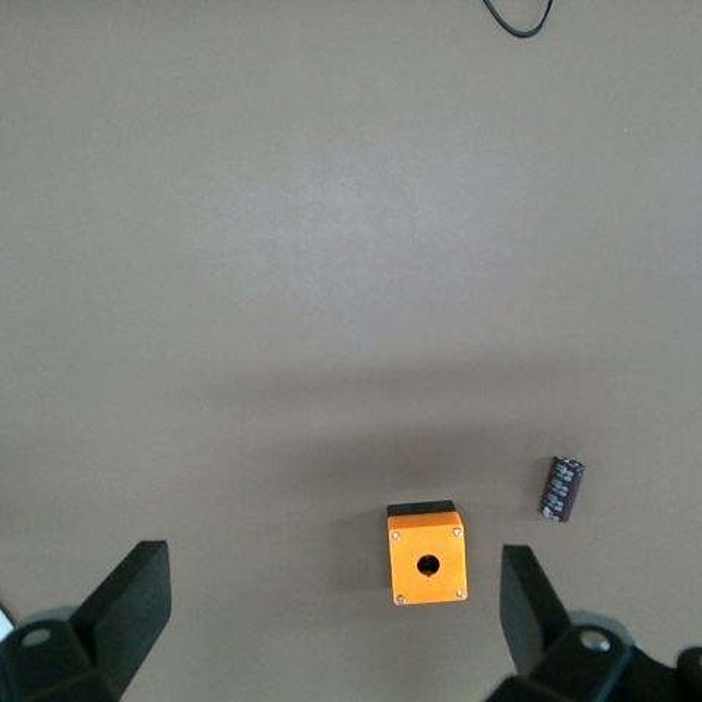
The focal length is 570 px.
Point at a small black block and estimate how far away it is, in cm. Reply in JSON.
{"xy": [562, 489], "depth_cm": 57.5}
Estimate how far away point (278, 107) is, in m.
0.550
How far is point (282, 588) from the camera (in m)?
0.610
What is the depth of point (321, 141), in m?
0.555
